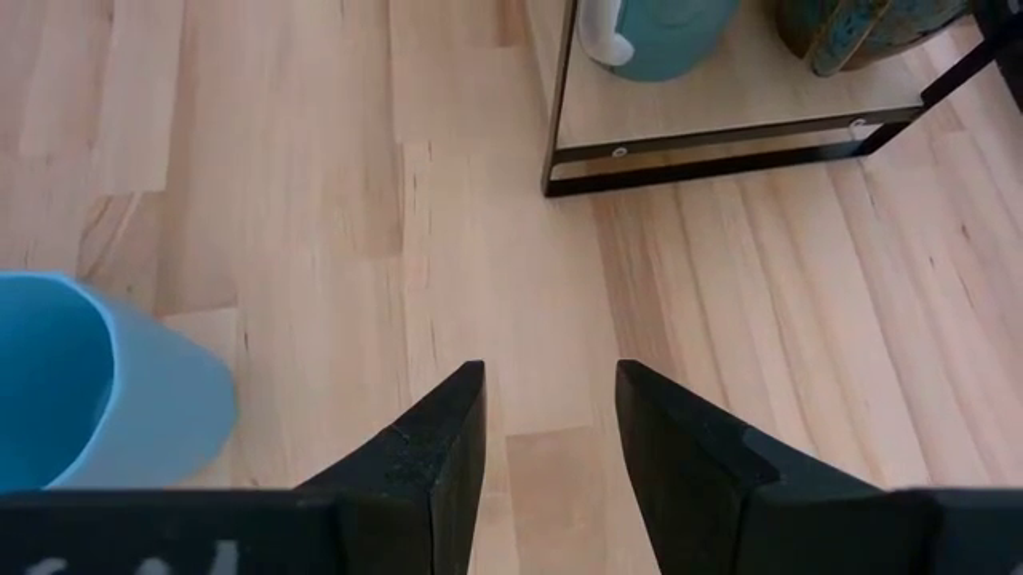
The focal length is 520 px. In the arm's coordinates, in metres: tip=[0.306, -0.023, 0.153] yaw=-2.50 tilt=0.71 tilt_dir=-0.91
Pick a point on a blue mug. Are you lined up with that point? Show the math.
Blue mug: at (119, 412)
Spot straight below the gripper: (535, 440)
Gap right in the picture ≈ -0.147 m
Gap up in the picture ≈ 0.001 m
Picture right, in the arm's axes = (cos(yaw), sin(yaw)) = (cos(-2.50), sin(-2.50)) = (-0.801, -0.598)
Picture up, in the arm's axes = (-sin(yaw), cos(yaw)) = (0.598, -0.801)
Move = gap right × picture right + gap up × picture up = -0.147 × (-0.801, -0.598) + 0.001 × (0.598, -0.801) = (0.118, 0.087) m
New position = tip + move = (0.306, -0.023) + (0.118, 0.087) = (0.424, 0.064) m
Length of the move = √(0.118² + 0.087²) = 0.147 m
Lined up (within 0.02 m)? 0.147 ≥ 0.02, so no
